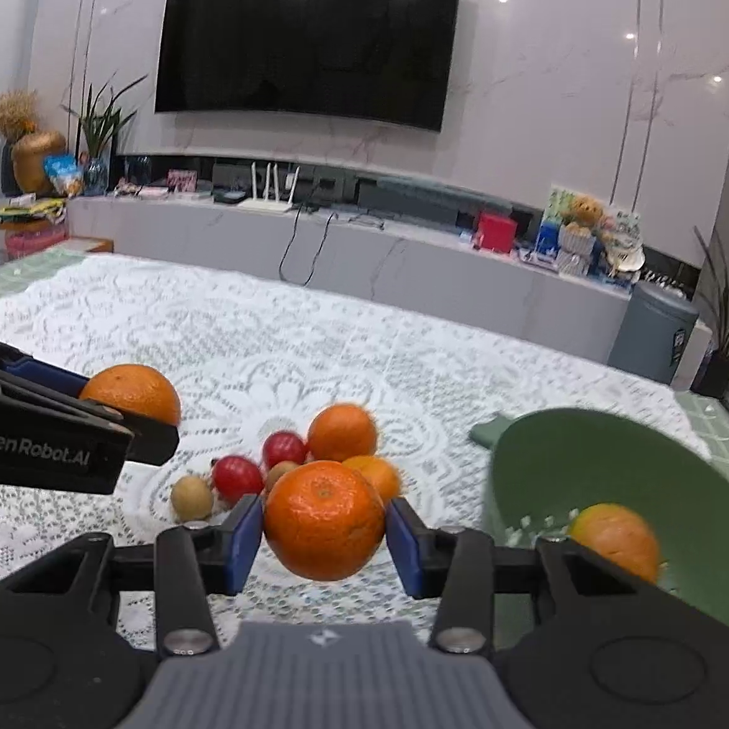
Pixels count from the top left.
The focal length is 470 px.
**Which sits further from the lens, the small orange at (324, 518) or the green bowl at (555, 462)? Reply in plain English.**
Depth comparison of the green bowl at (555, 462) and the small orange at (324, 518): the farther is the green bowl.

